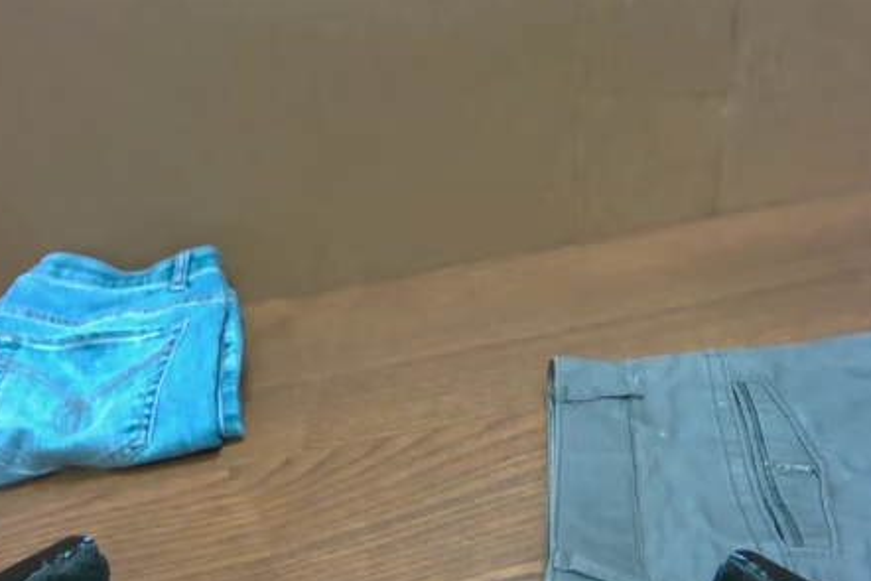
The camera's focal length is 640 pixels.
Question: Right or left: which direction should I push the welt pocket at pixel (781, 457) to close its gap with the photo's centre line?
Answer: Left

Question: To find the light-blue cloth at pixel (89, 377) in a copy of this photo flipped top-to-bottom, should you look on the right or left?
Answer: Left

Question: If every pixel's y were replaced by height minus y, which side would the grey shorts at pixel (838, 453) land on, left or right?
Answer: Right

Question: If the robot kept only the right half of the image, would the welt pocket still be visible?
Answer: Yes

